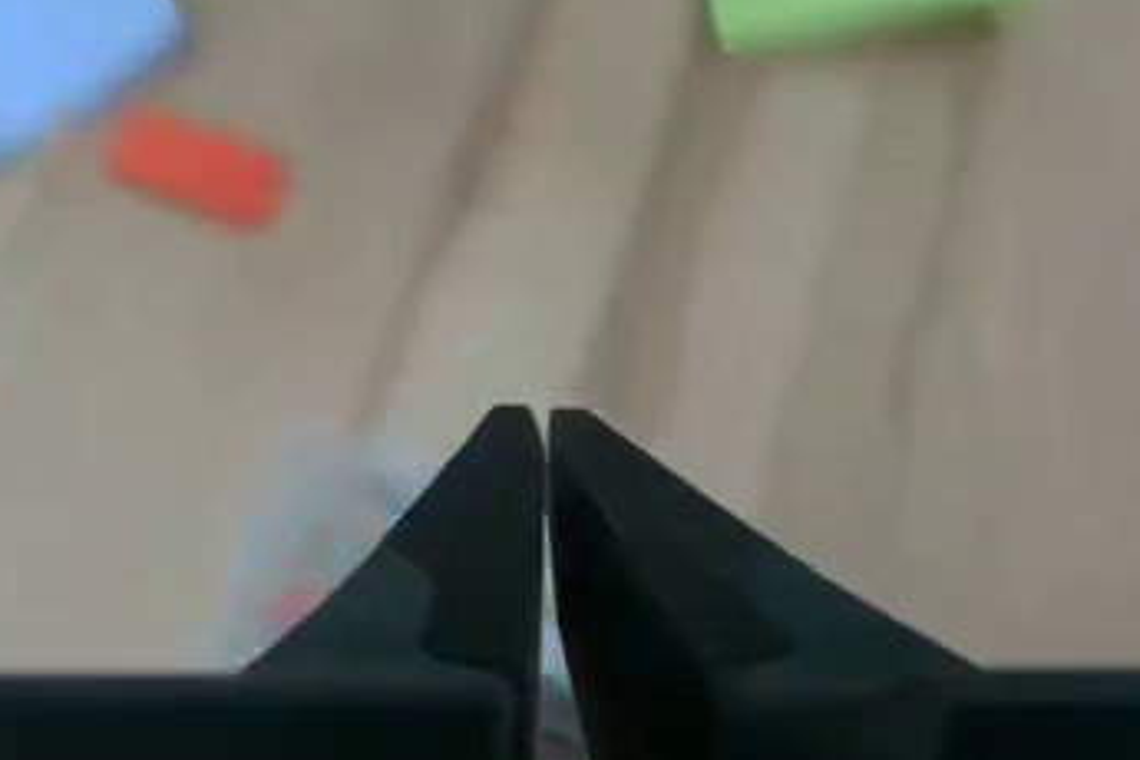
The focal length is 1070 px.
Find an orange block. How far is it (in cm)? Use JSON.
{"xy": [180, 160], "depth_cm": 28.7}
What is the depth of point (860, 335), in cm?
24.8
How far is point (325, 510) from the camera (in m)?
0.25
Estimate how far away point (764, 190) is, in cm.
26.6
